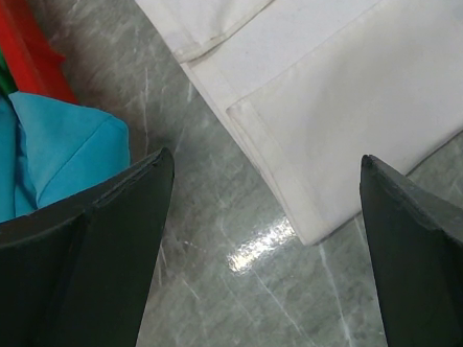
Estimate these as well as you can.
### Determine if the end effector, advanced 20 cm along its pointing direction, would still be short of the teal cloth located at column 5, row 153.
Nope

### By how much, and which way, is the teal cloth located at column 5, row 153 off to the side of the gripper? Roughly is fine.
0.23 m to the left

